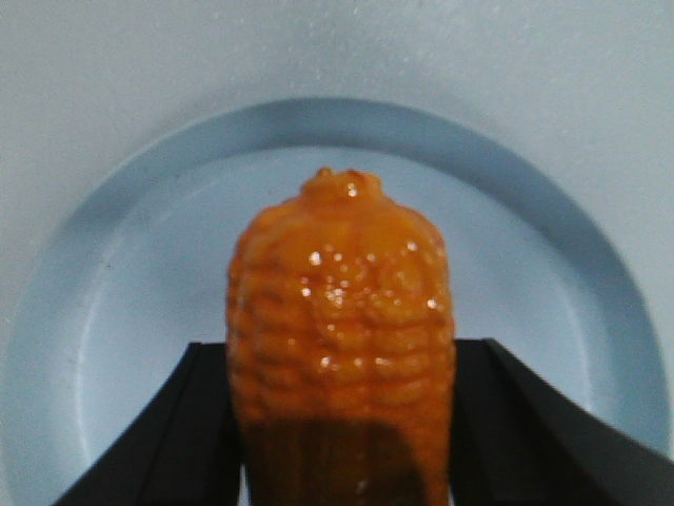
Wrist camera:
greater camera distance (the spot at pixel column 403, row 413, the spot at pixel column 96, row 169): The spot at pixel column 96, row 169.
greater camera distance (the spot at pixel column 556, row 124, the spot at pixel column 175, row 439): The spot at pixel column 556, row 124.
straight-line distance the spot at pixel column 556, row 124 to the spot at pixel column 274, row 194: 8.8cm.
